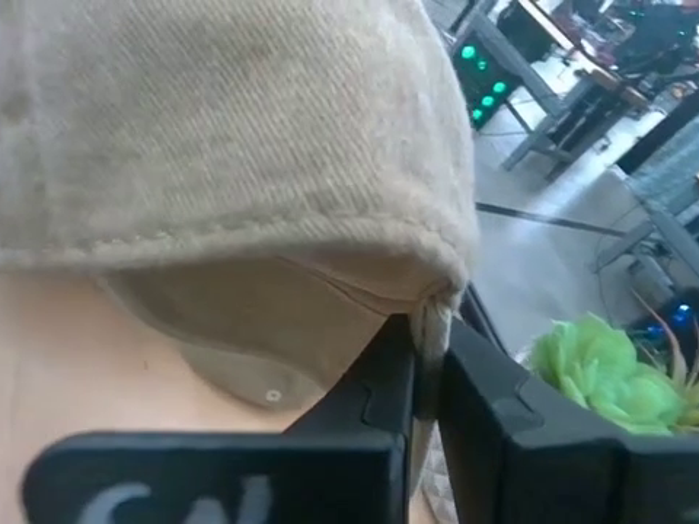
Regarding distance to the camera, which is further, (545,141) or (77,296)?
(545,141)

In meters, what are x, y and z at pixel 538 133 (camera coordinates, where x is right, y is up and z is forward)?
(1.277, 0.873, 3.124)

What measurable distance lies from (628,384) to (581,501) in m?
0.288

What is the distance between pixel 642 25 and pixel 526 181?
4.147ft

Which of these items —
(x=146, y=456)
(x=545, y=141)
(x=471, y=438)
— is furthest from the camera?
(x=545, y=141)

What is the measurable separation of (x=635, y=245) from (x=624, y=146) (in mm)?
1483

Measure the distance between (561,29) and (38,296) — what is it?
3.323m

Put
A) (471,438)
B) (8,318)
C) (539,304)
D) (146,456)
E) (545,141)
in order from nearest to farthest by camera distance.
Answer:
(146,456)
(471,438)
(8,318)
(539,304)
(545,141)

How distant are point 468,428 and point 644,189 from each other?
4.556m

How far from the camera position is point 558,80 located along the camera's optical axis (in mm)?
3048

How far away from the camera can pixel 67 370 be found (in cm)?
27.6

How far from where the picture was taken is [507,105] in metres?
3.355

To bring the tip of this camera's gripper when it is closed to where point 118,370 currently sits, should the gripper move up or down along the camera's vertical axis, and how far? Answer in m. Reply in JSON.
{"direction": "down", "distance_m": 0.048}

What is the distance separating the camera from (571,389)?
0.896ft

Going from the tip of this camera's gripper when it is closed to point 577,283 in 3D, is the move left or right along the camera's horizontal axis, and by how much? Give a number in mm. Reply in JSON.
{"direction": "right", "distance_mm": 1335}

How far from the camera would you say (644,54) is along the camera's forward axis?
9.916ft

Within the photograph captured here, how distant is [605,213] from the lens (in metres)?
3.654

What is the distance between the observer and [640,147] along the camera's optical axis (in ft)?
12.719

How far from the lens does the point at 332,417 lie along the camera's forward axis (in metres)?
0.062

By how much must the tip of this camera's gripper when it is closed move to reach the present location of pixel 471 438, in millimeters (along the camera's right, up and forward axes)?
(3, -10, -36)

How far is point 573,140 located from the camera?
3365mm

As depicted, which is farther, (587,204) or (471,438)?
(587,204)

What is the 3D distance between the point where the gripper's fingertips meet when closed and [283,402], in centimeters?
23.8

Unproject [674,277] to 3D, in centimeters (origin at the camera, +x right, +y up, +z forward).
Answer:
(193.1, -9.1, 269.5)

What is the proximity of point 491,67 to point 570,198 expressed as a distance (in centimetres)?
115.4

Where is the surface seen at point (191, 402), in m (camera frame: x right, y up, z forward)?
(-0.099, -0.088, 0.301)
